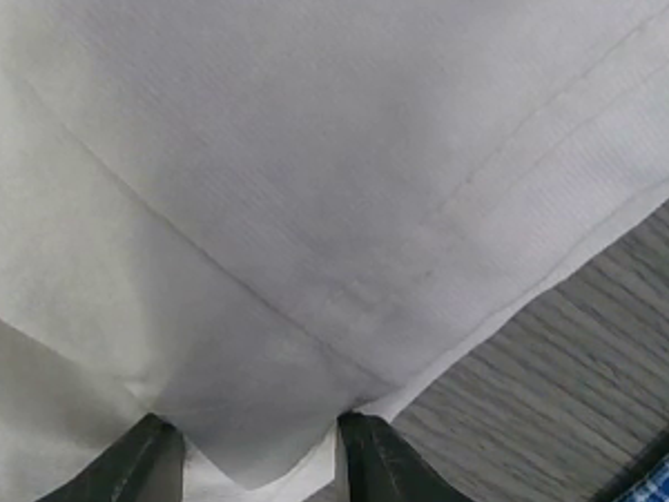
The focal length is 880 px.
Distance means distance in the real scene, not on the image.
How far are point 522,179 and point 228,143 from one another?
0.040 m

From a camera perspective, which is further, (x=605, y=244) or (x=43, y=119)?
(x=605, y=244)

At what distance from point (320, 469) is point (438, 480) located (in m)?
0.050

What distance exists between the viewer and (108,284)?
0.394 feet

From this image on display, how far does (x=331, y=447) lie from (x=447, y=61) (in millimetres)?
70

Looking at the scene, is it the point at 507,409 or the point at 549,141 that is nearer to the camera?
the point at 549,141

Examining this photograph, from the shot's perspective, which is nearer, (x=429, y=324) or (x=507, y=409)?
(x=429, y=324)

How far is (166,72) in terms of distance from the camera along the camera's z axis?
0.350 ft

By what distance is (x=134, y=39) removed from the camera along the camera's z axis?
0.104 metres

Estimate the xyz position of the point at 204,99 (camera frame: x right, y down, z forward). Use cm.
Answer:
(-1.6, -1.9, 10.9)

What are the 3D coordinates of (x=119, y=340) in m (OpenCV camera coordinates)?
(-0.031, 0.013, 0.124)

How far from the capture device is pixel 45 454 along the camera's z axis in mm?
132

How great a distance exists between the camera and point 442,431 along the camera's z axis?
162mm

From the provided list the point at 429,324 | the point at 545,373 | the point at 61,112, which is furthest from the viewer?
the point at 545,373

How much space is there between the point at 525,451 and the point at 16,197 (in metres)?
0.106

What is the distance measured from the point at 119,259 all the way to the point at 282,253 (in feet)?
0.074

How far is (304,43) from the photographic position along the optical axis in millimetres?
108

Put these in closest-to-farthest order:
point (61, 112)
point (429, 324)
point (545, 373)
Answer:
point (61, 112) → point (429, 324) → point (545, 373)

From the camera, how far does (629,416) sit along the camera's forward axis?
166 mm

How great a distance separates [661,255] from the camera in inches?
5.81

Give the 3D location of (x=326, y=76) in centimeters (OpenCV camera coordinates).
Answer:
(-0.1, -2.1, 11.0)

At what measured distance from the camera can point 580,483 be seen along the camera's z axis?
17.5 centimetres

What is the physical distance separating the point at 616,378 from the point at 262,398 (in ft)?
0.223
